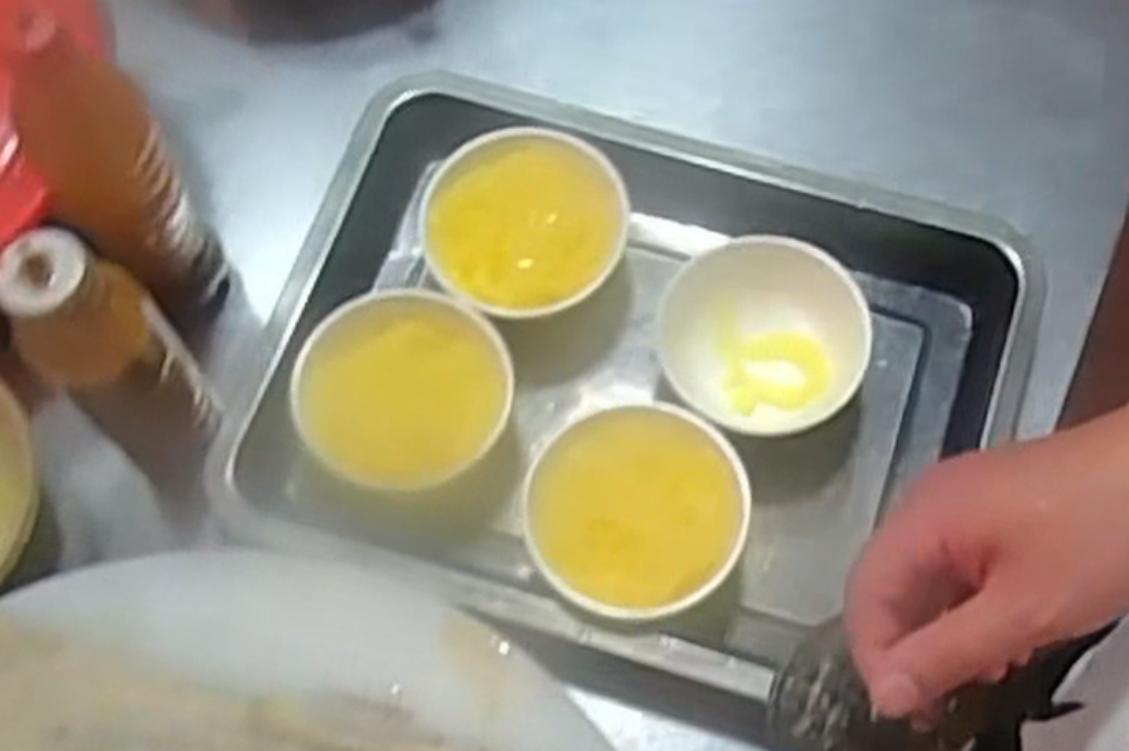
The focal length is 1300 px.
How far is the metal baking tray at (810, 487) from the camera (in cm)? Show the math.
Edge pixels: (316, 210), (1010, 436)
True span: about 39.1 cm
Apparent span = sqrt((1010 - 316)^2 + (436 - 210)^2) = 730 px
Distance from the camera = focal length * true span / apparent span = 1300 * 39.1 / 730 = 69.6 cm
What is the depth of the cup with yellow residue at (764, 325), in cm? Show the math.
Edge pixels: (655, 336), (873, 336)
True span: about 11.8 cm
Apparent span = 873 - 655 = 218 px
Distance from the camera = focal length * true span / apparent span = 1300 * 11.8 / 218 = 70.4 cm
